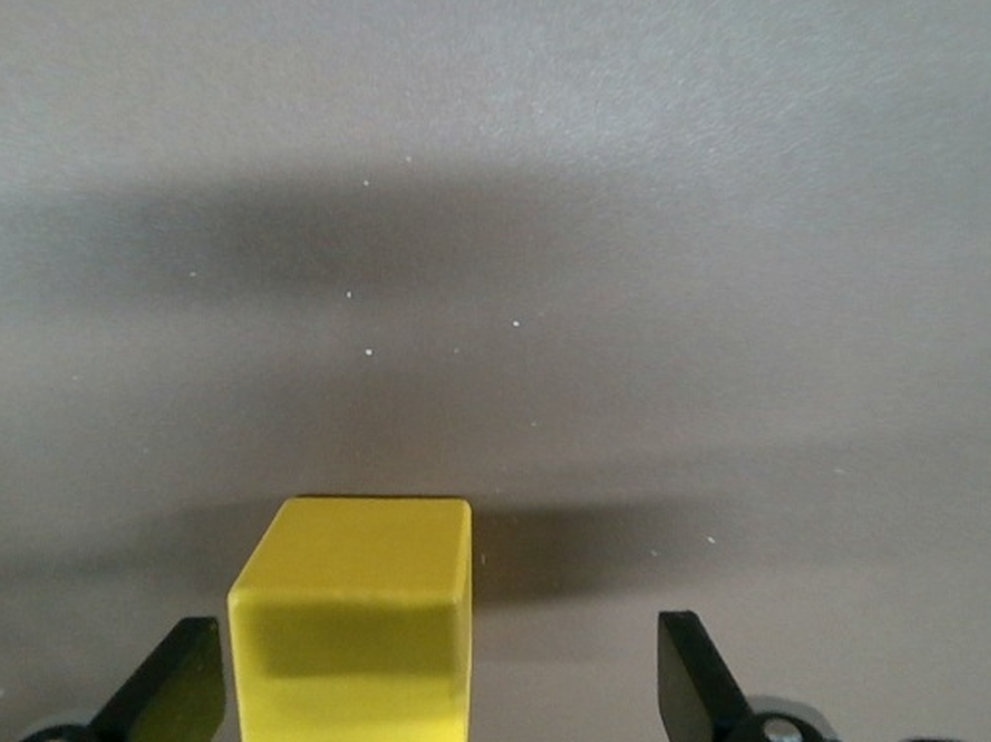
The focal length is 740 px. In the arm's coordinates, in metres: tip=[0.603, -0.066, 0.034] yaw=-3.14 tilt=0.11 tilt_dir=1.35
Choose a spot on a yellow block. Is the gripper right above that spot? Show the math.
Yellow block: at (351, 601)
Spot straight below the gripper: (441, 623)
Error right in the image ≈ -0.020 m
Error up in the image ≈ 0.005 m
Image right, in the arm's axes = (cos(yaw), sin(yaw)) = (cos(-3.14), sin(-3.14)) = (-1.000, -0.002)
Image up, in the arm's axes = (-sin(yaw), cos(yaw)) = (0.002, -1.000)
Move = error right · image right + error up · image up = -0.020 · (-1.000, -0.002) + 0.005 · (0.002, -1.000) = (0.020, -0.005) m
Target = tip + move = (0.603, -0.066) + (0.020, -0.005) = (0.623, -0.071) m
Distance to move = √(0.020² + (-0.005)²) = 0.021 m
Lined up (within 0.02 m)? 0.021 ≥ 0.02, so no
